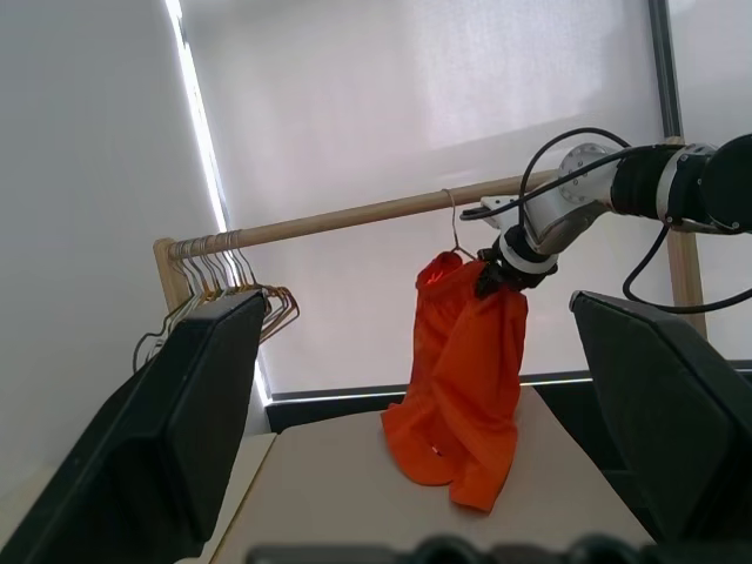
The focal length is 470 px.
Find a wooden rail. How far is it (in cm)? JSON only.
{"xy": [341, 220], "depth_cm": 77.5}
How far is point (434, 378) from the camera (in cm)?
61.4
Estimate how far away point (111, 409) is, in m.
0.06
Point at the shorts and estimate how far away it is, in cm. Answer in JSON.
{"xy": [464, 389], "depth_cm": 60.4}
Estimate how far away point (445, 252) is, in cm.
72.5
